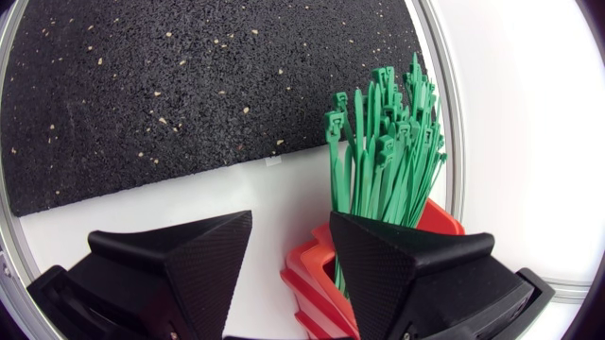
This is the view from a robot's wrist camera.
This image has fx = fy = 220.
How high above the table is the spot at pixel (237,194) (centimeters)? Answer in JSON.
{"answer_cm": 0.0}
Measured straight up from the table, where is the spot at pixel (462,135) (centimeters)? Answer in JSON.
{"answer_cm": 4.0}
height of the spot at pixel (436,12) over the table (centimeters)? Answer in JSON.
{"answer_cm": 3.6}
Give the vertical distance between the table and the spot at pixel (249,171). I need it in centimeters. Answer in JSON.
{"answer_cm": 0.0}
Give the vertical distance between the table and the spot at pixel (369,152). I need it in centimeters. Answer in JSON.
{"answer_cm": 9.5}
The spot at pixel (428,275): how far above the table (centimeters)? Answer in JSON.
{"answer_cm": 15.0}
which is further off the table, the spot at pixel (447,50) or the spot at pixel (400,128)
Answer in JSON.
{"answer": "spot at pixel (400,128)"}
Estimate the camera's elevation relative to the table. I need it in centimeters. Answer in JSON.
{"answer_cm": 16.9}
